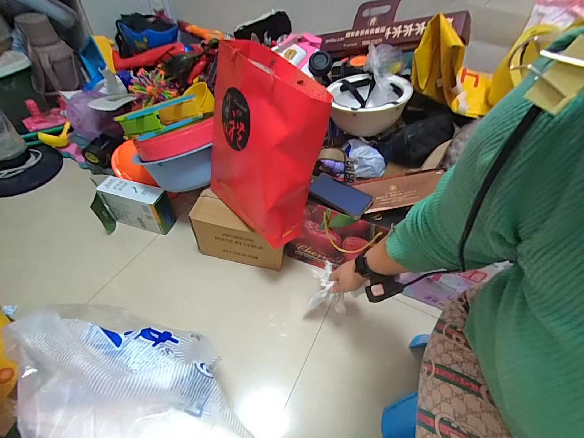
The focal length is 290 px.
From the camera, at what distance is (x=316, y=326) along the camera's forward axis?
889 mm

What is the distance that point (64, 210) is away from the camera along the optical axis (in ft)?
3.478

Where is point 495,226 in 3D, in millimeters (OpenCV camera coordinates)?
(149, 6, 210)

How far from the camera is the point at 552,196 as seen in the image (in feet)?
0.558

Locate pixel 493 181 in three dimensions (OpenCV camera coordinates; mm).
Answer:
(135, -25, 192)

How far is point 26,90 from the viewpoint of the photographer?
103.9cm

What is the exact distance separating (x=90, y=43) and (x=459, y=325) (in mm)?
1480

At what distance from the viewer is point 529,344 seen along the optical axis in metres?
0.217

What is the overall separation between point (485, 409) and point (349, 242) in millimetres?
499

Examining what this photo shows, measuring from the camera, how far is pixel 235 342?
85.1 cm

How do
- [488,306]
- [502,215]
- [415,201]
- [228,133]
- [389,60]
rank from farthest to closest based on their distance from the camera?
[389,60]
[415,201]
[228,133]
[488,306]
[502,215]

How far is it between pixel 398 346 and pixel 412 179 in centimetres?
46.6

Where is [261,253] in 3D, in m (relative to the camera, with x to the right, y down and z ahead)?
(-0.087, 0.100, 0.827)

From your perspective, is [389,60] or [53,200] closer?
[389,60]

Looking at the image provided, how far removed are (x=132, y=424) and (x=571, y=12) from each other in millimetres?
1294

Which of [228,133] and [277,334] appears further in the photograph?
[277,334]

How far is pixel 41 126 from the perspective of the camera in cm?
112.1

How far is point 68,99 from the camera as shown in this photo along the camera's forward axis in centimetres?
97.3

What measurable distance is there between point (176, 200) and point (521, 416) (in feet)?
3.085

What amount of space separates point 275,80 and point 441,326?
47.0 cm

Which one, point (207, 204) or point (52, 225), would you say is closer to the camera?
point (207, 204)

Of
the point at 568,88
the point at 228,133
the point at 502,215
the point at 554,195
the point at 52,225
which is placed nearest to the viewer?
the point at 568,88

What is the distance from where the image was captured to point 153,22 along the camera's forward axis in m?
1.202
